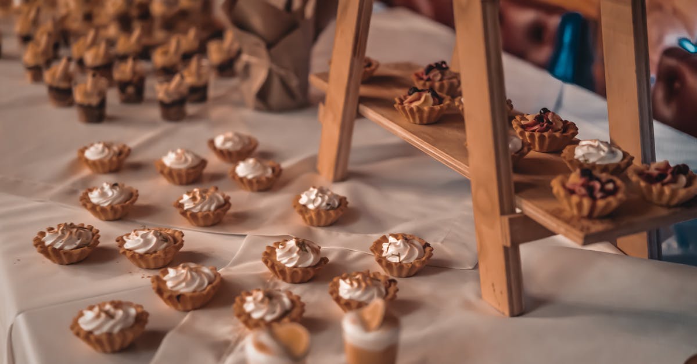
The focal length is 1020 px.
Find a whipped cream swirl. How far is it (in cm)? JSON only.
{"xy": [107, 319], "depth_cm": 78.5}
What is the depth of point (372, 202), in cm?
103.5
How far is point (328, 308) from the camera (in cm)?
84.3
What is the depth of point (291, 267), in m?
0.864
